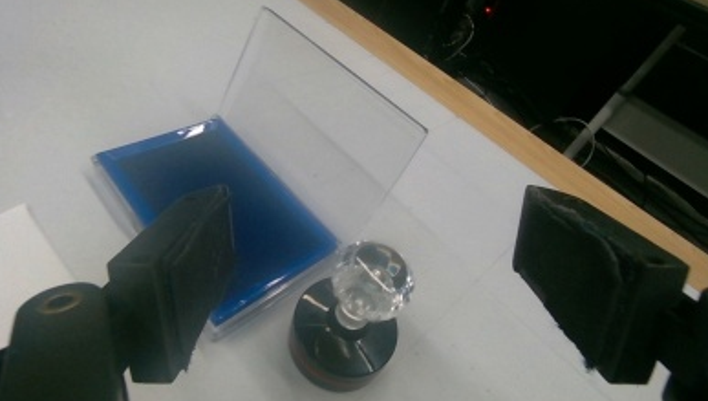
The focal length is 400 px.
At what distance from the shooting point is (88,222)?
21.8 cm

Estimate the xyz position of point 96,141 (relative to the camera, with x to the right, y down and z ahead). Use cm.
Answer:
(-17.1, -3.9, 25.8)

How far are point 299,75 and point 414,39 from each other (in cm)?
152.9

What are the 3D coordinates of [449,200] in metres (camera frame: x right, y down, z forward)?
(0.074, 0.000, 0.311)

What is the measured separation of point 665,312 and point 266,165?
0.23 meters

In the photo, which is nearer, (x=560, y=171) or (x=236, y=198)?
(x=236, y=198)

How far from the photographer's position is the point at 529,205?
9.1cm

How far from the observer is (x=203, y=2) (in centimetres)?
42.3

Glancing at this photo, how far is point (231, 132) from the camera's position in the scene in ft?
0.90

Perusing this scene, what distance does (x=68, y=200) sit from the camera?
0.22m

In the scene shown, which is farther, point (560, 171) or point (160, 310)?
point (560, 171)

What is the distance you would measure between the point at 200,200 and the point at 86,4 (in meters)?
0.40

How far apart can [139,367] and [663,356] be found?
87 mm

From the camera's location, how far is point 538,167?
0.41 meters

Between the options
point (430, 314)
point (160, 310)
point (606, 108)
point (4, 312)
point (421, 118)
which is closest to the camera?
point (160, 310)

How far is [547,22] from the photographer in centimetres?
153.4

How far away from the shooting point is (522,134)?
1.474 ft
